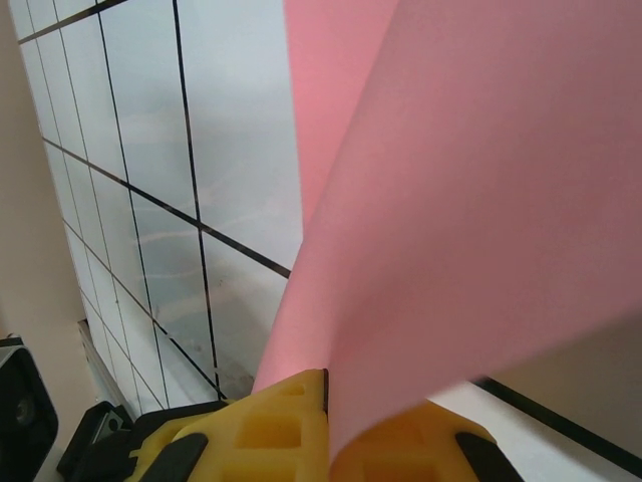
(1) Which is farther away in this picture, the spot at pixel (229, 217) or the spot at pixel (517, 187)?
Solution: The spot at pixel (229, 217).
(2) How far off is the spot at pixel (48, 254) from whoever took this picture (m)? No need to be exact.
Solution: 0.59m.
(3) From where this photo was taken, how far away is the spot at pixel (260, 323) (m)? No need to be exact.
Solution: 0.17m.
